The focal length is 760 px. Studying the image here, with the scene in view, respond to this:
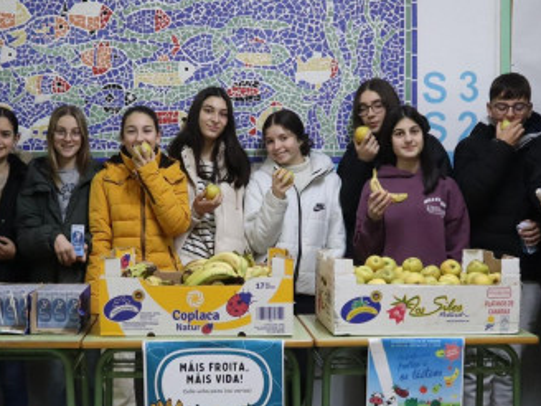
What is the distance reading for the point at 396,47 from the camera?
3844 millimetres

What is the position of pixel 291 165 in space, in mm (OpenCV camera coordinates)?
(89, -166, 3411)

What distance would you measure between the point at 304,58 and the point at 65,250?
1.54 metres

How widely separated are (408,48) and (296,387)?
2.01 meters

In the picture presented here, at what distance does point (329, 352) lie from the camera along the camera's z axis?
2570 millimetres

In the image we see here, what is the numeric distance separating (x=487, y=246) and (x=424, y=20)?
3.98ft

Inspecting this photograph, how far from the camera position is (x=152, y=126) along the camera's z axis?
323 centimetres

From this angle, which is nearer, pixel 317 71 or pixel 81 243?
pixel 81 243

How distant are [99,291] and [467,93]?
7.45 ft

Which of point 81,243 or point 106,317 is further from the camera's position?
point 81,243

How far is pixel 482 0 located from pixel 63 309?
264 centimetres

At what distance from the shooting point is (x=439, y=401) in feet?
8.10

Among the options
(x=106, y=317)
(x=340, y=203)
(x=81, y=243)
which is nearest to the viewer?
(x=106, y=317)

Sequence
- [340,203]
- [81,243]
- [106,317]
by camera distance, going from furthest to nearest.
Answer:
[340,203]
[81,243]
[106,317]

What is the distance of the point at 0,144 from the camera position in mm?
3365

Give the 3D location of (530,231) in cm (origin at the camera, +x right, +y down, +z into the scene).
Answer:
(110, 13, 330)

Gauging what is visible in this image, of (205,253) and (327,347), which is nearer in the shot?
(327,347)

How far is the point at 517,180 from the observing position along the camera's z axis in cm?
340

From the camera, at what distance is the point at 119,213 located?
3.13m

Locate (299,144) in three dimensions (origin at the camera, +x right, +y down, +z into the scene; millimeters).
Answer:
(125, -261, 3402)

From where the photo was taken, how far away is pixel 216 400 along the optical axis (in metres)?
2.40

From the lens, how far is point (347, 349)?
2692 mm

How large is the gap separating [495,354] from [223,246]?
1.20 m
